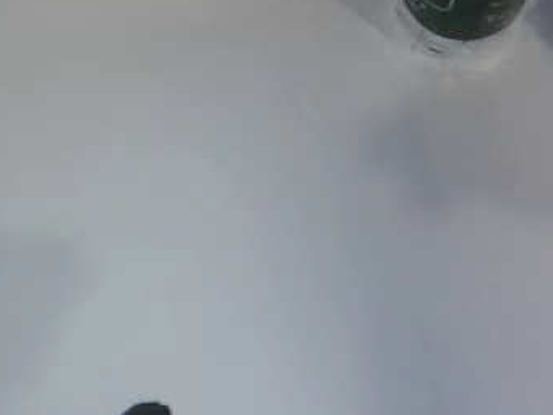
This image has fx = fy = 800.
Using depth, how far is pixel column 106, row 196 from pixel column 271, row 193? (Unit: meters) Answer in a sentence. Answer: It comes to 0.074 m.
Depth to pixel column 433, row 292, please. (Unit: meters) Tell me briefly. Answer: Close to 0.358 m.
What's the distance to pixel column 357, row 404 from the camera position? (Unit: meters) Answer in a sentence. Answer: It's about 0.348 m away.
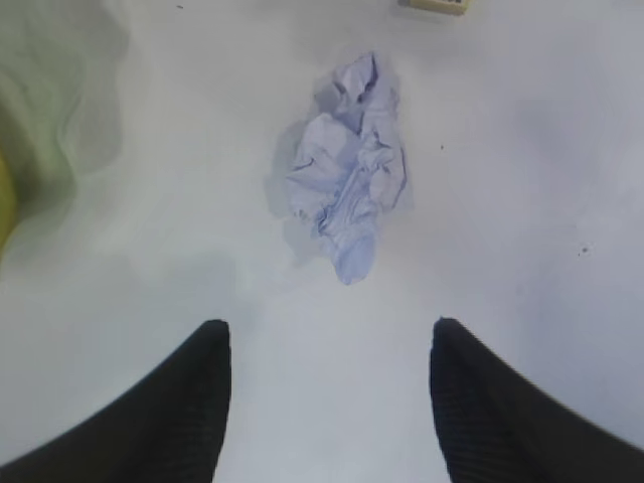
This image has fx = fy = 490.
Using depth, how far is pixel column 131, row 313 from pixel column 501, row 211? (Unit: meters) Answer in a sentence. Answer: It comes to 0.233 m.
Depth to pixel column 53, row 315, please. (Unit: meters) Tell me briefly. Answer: Close to 0.319 m.
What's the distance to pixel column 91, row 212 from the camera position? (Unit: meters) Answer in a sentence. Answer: It's about 0.313 m away.
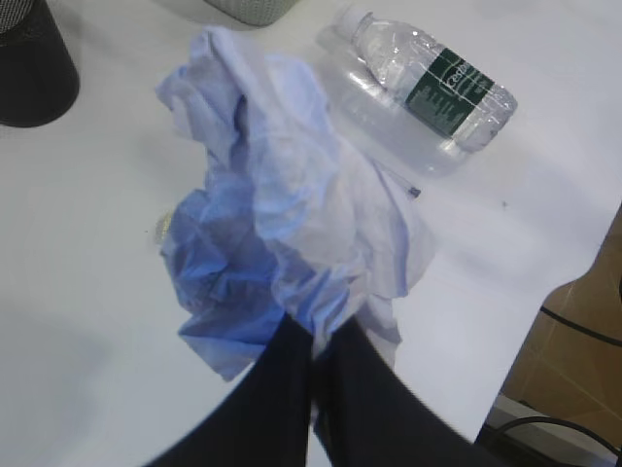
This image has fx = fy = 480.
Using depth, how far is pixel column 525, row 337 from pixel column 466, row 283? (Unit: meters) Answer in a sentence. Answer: It comes to 0.067 m.
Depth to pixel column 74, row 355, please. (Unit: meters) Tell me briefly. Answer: Close to 0.341 m.
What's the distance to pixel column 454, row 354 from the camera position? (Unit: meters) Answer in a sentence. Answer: It's about 0.395 m away.
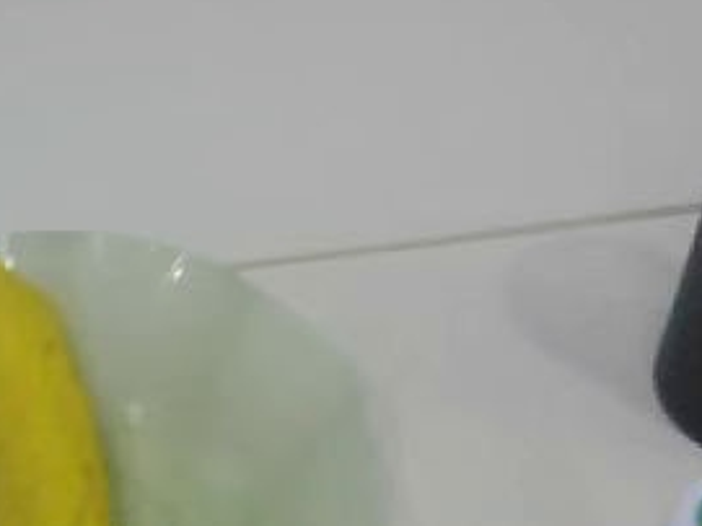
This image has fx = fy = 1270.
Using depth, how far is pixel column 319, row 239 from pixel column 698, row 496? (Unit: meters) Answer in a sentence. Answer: It comes to 0.340 m.
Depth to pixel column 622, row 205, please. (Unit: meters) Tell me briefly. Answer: Close to 0.582 m.
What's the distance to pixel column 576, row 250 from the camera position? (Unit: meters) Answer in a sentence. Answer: It's about 0.555 m away.
